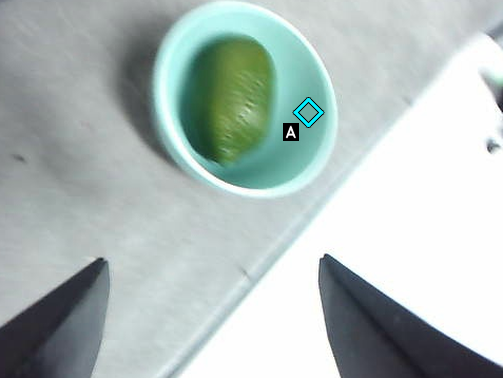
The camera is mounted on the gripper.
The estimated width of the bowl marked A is 124 mm.
